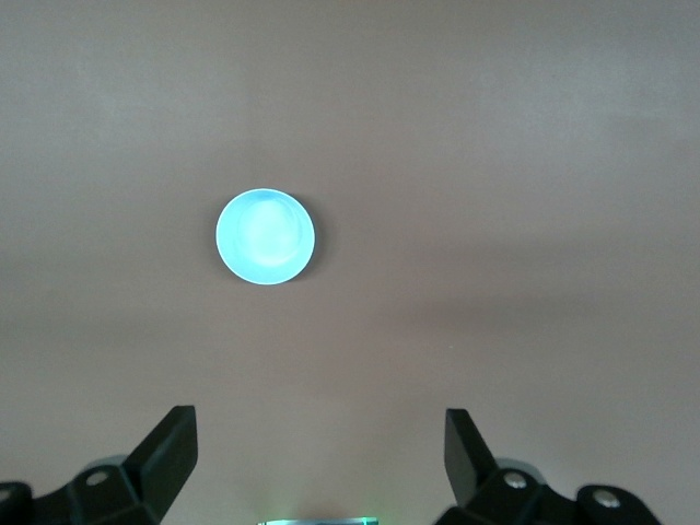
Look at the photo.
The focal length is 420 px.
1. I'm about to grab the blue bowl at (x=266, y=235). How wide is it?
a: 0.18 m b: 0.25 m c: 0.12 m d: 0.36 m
c
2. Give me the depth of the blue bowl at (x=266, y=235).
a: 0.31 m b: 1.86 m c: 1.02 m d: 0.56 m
d
